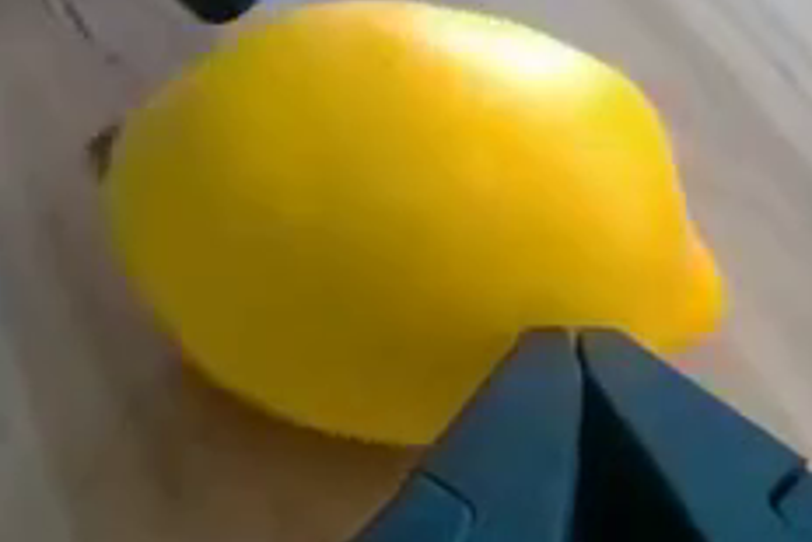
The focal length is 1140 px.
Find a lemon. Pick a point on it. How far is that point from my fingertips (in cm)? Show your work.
Where the fingertips would meet: at (589, 377), depth ~ 10.9 cm
Lemon: at (397, 197), depth ~ 11.6 cm
Forward = object depth - fingertip depth = 11.6 - 10.9 = 0.7 cm
Right of the fingertips ~ -1.9 cm
Down from the fingertips ~ -1.7 cm
Distance = sqrt(forward**2 + right**2 + down**2) = sqrt(0.7**2 + (-1.9)**2 + (-1.7)**2) = 2.6 cm
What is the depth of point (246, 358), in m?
0.12
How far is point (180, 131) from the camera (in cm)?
12.5
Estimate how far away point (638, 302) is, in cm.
12.1
